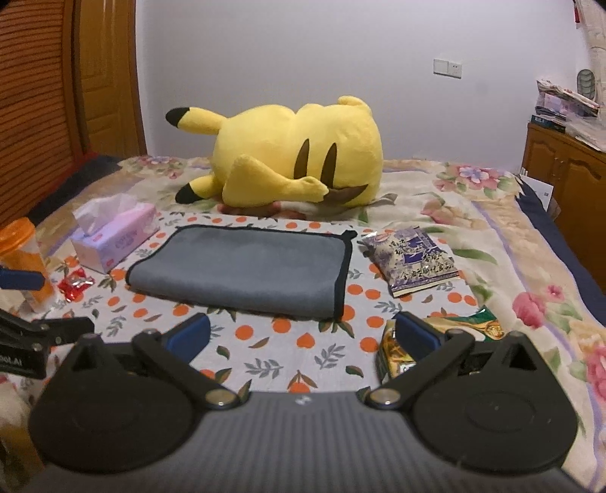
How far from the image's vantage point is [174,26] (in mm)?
1258

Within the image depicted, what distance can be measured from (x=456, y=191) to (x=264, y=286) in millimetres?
651

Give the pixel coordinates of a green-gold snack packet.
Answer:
(402, 357)

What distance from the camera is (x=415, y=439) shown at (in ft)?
0.14

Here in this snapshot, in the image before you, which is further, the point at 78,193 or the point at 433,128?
the point at 433,128

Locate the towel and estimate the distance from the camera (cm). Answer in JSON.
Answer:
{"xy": [242, 266], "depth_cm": 38.2}

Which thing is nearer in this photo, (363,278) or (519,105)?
(363,278)

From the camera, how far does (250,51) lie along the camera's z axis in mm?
1340

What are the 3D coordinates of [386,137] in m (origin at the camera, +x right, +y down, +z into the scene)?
(0.475, -0.644, 1.496)

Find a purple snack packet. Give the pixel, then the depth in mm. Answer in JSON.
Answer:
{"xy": [413, 262], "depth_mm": 371}

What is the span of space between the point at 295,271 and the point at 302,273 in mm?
11

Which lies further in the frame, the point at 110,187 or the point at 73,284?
the point at 110,187

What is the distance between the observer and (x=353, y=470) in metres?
0.04

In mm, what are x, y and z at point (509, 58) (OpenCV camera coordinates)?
(1218, -1123, 1031)

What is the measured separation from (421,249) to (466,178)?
0.56 m

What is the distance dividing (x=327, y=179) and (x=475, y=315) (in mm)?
385

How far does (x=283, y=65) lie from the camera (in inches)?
53.76

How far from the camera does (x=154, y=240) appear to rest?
1.552 feet

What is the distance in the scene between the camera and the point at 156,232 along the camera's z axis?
0.50 m

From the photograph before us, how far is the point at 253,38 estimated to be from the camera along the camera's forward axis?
128.7 cm
